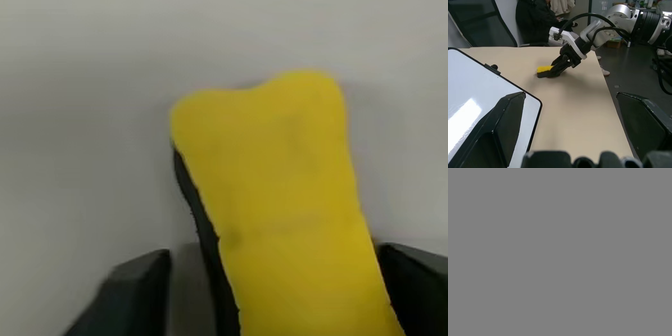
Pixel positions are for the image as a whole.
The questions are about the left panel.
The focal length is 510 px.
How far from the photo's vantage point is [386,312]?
8.6 cm

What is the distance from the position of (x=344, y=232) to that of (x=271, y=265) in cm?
1.6

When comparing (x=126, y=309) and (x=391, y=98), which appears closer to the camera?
(x=126, y=309)

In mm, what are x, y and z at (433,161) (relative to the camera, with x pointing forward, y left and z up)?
(123, -51, 2)

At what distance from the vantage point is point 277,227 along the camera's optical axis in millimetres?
96

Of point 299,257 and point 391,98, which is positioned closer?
point 299,257

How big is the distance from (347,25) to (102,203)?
8.1 centimetres

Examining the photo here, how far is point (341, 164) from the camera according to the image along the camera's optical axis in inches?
4.12

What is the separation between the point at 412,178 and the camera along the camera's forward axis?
0.121 metres

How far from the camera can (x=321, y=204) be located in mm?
99

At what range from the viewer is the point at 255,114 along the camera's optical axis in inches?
4.25

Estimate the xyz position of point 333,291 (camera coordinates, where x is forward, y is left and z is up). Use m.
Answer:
(0.088, -0.019, -0.022)

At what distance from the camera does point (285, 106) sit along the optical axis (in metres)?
0.109

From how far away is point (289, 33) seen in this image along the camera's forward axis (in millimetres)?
141

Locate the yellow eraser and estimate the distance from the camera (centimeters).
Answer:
(295, 259), 9.2 centimeters
